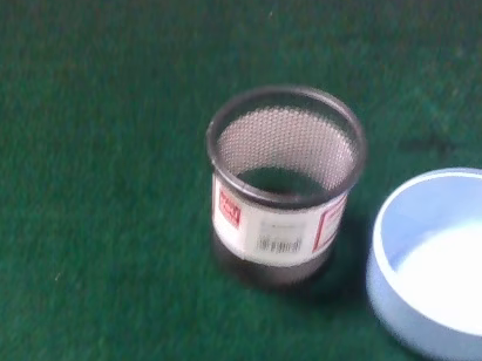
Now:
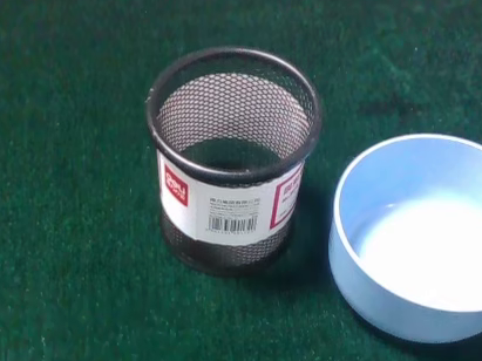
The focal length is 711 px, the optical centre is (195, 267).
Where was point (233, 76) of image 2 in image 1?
[285, 113]
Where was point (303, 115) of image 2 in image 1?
[348, 150]
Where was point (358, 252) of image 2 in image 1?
[394, 276]
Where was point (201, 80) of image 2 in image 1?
[255, 115]
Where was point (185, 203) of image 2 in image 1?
[237, 225]
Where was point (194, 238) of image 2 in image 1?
[242, 257]
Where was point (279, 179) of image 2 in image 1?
[324, 208]
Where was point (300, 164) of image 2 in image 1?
[344, 195]
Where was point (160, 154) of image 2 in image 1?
[215, 179]
